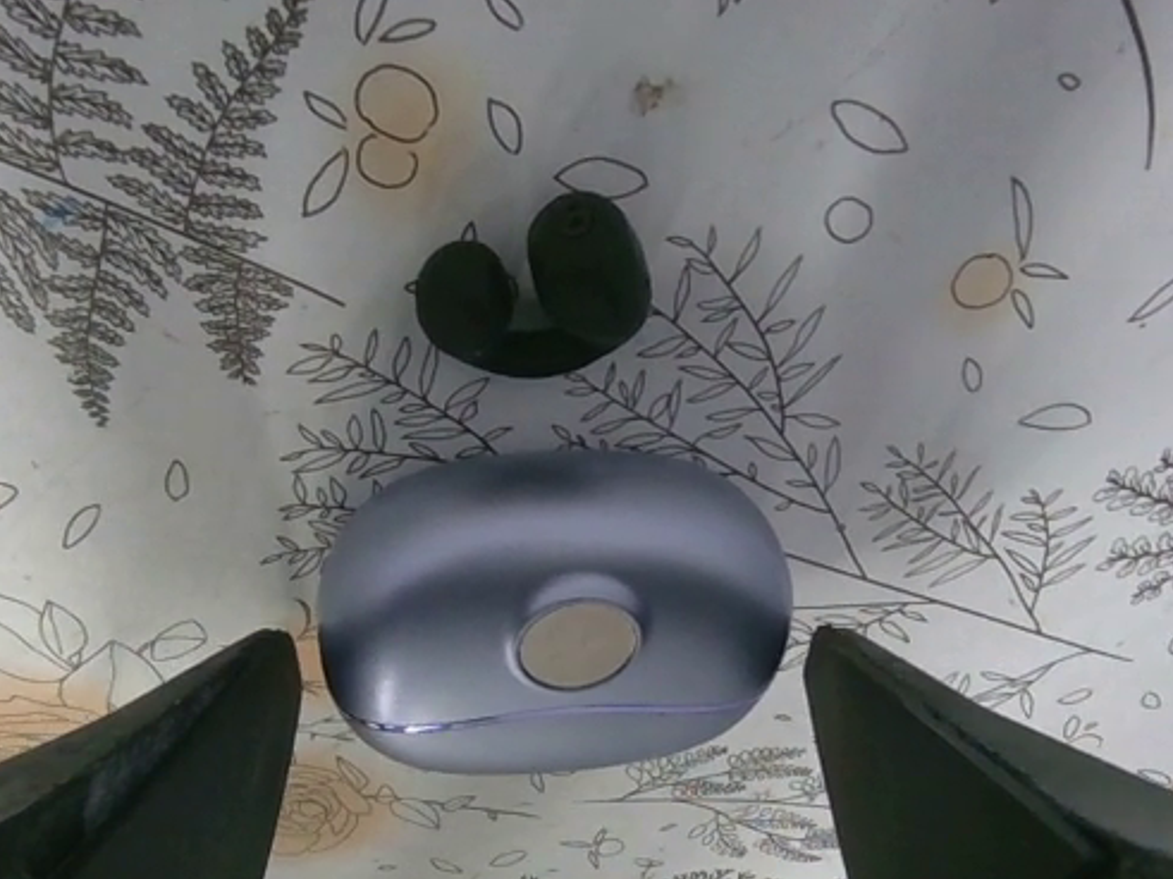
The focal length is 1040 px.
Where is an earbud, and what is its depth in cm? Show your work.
Pixel: (593, 283)
Opposite edges: (432, 341), (640, 252)
Apparent span = sqrt((640 - 432)^2 + (341 - 252)^2) = 226 px
True span ≈ 2.6 cm
Depth = focal length * true span / apparent span = 1040 * 2.6 / 226 = 12.0 cm
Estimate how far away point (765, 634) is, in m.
0.134
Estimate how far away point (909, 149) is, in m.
0.123
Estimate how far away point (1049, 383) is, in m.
0.148
